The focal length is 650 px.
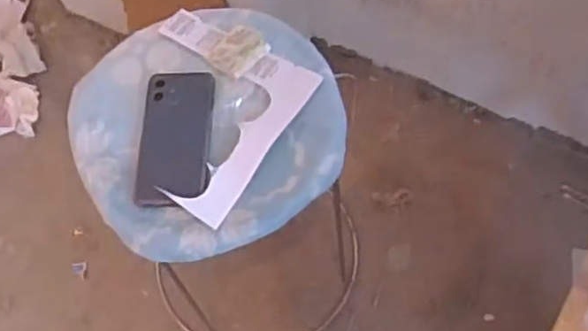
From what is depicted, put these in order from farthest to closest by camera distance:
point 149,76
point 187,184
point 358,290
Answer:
point 358,290 → point 149,76 → point 187,184

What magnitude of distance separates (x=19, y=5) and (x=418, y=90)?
0.840 metres

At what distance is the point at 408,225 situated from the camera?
3.659ft

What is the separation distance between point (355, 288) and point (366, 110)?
1.106 ft

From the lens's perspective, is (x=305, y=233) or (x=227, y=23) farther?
(x=305, y=233)

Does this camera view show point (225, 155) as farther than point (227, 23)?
No

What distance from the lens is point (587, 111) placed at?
3.525ft

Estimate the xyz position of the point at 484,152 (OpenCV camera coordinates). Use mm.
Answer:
(336, -19, 1174)

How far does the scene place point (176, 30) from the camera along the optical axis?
2.588ft

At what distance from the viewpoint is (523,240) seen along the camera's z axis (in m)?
1.115

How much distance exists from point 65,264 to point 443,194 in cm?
67.6

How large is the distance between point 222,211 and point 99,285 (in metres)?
0.530

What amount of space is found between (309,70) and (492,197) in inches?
21.46

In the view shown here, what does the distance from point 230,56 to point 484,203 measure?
0.599 meters

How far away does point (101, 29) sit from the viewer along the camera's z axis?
135.2 centimetres

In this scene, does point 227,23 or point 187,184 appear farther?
point 227,23

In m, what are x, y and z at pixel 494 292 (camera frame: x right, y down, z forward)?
(0.333, 0.212, 1.068)

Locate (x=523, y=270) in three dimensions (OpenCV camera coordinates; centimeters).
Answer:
(38.5, 17.8, 109.0)

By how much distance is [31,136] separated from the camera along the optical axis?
123.8cm

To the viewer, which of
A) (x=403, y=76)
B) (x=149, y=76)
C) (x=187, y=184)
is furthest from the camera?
(x=403, y=76)

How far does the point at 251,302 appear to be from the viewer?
3.608 feet

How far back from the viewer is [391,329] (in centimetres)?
104.4

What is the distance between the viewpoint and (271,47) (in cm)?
76.8
